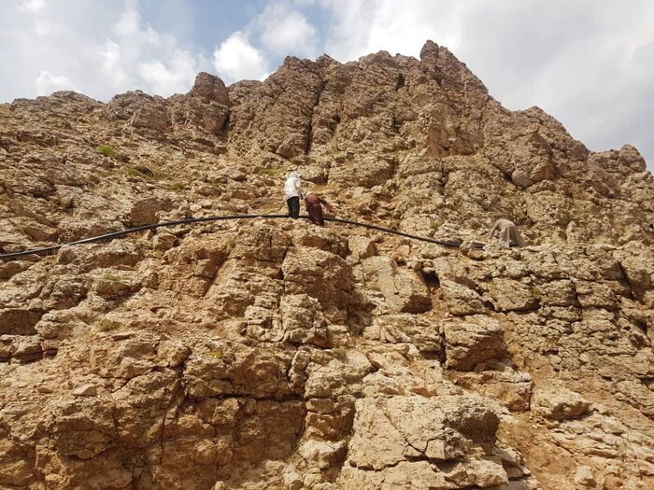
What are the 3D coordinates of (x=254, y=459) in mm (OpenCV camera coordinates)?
(-1202, 3568, 6512)

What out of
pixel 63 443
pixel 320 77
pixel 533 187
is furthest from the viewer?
pixel 320 77

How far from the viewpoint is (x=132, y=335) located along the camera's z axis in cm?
716

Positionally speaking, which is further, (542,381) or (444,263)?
(444,263)

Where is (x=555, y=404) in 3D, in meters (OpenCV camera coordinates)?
(4.76, 3.33, 8.18)

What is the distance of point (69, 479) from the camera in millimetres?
5617

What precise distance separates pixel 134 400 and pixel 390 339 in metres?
5.39

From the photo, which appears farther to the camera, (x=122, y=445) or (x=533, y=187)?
(x=533, y=187)

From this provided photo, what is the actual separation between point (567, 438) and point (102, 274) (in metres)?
10.7

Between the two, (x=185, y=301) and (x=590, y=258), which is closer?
(x=185, y=301)

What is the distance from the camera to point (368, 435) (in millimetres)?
6422

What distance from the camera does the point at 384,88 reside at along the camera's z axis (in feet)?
78.9

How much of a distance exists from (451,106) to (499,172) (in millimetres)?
5802

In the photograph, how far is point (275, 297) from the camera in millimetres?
8797

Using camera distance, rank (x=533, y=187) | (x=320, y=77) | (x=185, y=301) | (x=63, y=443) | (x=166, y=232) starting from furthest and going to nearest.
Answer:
(x=320, y=77) → (x=533, y=187) → (x=166, y=232) → (x=185, y=301) → (x=63, y=443)

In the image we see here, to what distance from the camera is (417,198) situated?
52.5 ft

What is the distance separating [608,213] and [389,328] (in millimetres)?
13396

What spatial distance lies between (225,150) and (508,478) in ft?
61.5

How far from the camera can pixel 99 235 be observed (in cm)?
1106

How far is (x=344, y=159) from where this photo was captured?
751 inches

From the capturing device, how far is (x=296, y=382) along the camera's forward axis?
287 inches

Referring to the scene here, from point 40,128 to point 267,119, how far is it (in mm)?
10656

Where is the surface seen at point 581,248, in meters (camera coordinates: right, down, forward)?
(7.62, 0.11, 11.74)
